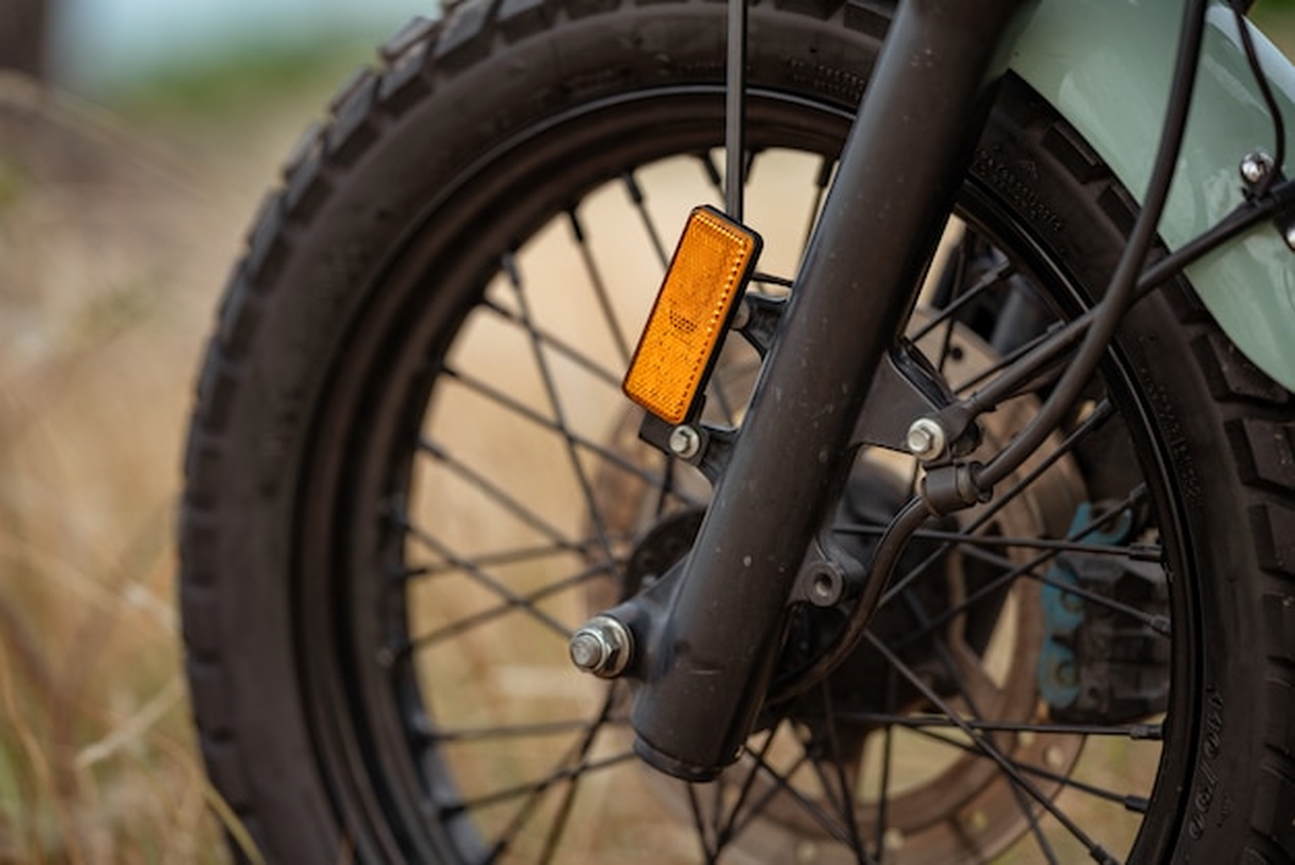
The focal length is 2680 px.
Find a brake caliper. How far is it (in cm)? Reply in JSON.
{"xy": [1105, 630], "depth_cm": 123.6}
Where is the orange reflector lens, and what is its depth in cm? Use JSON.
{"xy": [691, 315], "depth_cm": 110.4}
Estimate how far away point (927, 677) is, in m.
1.305
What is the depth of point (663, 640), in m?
1.132
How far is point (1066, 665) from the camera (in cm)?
125.0
